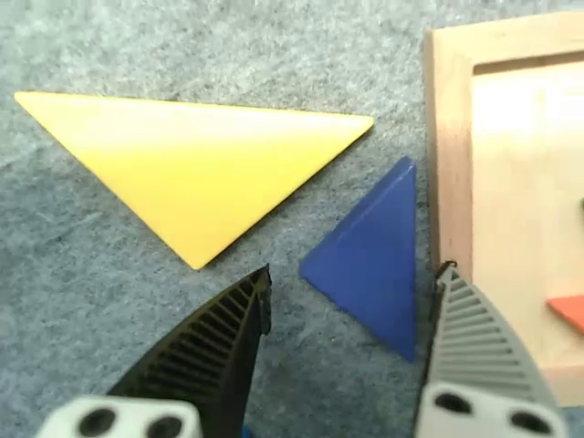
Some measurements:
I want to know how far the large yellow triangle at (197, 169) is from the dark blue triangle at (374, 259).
roughly 57mm
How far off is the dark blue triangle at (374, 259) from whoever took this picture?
The depth is 122mm.
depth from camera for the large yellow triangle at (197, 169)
It's about 113mm away.
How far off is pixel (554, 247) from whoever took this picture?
Maybe 125mm.
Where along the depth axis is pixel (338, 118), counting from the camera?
Its depth is about 108mm.
